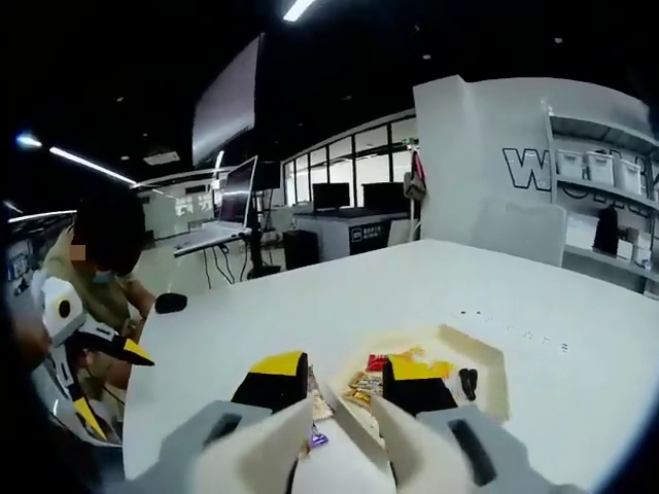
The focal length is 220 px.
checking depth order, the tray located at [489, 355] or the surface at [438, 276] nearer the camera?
The tray located at [489, 355].
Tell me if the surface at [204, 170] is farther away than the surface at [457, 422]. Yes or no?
Yes.
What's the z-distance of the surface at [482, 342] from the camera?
0.23 m from the camera.
